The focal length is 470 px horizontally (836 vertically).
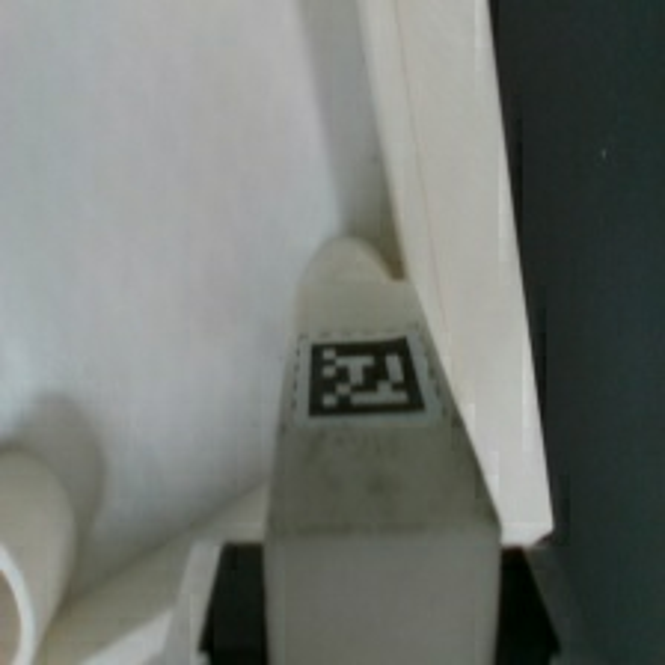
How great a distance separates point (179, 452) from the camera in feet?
0.504

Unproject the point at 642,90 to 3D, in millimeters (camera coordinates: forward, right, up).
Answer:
(143, 93, 40)

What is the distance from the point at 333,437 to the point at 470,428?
2.82 inches

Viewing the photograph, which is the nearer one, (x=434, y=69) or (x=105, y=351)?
(x=434, y=69)

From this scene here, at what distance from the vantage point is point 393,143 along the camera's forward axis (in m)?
0.116

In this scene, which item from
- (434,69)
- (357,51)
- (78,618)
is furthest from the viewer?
(78,618)

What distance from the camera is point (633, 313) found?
0.155m

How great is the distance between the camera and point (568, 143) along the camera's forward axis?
0.474 feet

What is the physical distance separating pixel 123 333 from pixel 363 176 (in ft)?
0.260

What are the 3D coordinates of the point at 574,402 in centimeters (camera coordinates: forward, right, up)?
(16.0, 8.0, -1.4)

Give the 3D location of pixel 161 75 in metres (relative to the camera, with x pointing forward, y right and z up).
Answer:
(0.134, -0.050, 0.040)

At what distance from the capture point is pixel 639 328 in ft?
0.513

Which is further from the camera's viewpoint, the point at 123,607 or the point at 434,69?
the point at 123,607

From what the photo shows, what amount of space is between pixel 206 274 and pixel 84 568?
73mm

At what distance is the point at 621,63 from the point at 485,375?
0.070 m

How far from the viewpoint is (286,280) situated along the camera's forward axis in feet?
0.477

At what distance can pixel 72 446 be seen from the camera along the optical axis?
0.498 feet

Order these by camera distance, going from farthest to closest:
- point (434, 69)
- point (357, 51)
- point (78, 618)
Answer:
1. point (78, 618)
2. point (357, 51)
3. point (434, 69)

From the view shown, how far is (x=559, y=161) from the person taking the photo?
14.5cm

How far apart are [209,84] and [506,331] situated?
0.300 ft

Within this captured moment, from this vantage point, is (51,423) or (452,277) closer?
(452,277)

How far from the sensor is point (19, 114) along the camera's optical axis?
0.134 metres

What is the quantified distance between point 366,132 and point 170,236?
61mm
